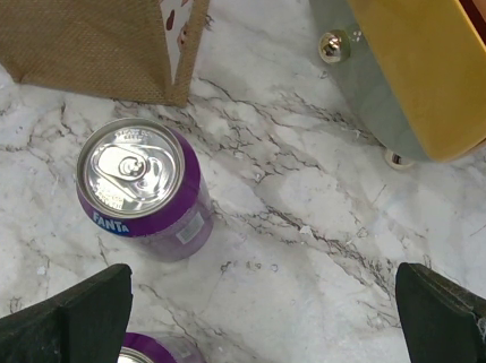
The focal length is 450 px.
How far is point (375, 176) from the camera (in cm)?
35.3
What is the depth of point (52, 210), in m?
0.329
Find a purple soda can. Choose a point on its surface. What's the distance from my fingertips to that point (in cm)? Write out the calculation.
Where the fingertips would meet: at (263, 271), depth ≈ 14.9 cm
Purple soda can: at (139, 181), depth ≈ 22.2 cm
Forward = object depth - fingertip depth = 22.2 - 14.9 = 7.3 cm
Right of the fingertips ≈ -6.5 cm
Down from the fingertips ≈ -3.6 cm
Straight-line distance = √(forward² + right² + down²) = √(7.3² + (-6.5)² + (-3.6)²) = 10.4 cm
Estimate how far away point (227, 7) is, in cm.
38.0
